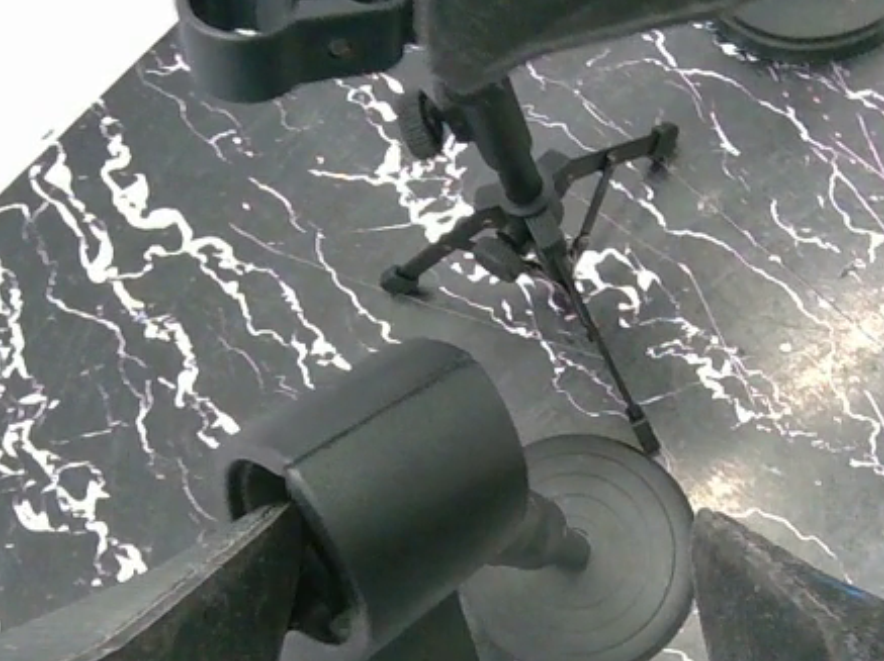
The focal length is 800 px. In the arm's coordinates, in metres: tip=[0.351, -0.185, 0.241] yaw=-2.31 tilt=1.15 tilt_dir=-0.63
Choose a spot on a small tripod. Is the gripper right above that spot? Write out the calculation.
Small tripod: at (514, 237)
Spot straight below the gripper: (492, 527)
Gap right in the picture ≈ -0.022 m, after correcting for the viewing angle (in raw pixels, the point is right of the landing spot)
Gap up in the picture ≈ 0.133 m
Picture right, in the arm's axes = (cos(yaw), sin(yaw)) = (cos(-2.31), sin(-2.31)) = (-0.674, -0.739)
Picture up, in the arm's axes = (-sin(yaw), cos(yaw)) = (0.739, -0.674)
Move = gap right * picture right + gap up * picture up = -0.022 * (-0.674, -0.739) + 0.133 * (0.739, -0.674) = (0.113, -0.073) m
Target = tip + move = (0.351, -0.185) + (0.113, -0.073) = (0.464, -0.258) m
Length of the move = sqrt(0.113^2 + (-0.073)^2) = 0.135 m
Lined up (within 0.02 m)? 0.135 >= 0.02, so no
